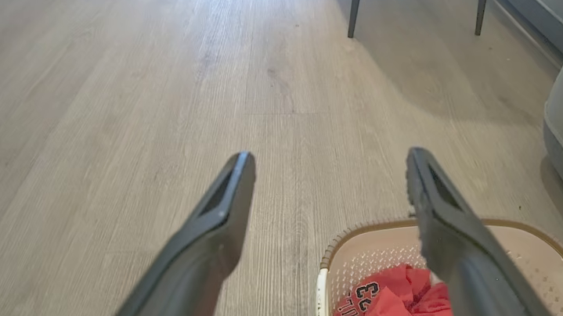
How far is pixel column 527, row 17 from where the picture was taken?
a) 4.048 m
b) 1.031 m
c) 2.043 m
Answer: b
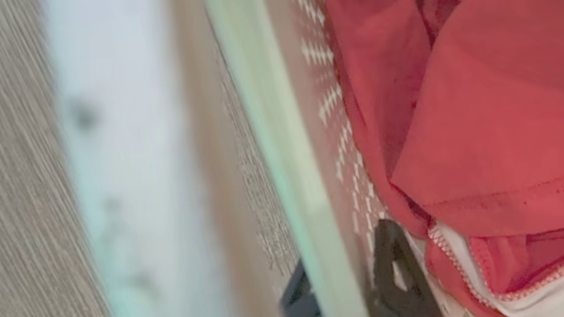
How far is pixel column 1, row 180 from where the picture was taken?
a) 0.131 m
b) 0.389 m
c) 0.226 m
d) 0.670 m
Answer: c
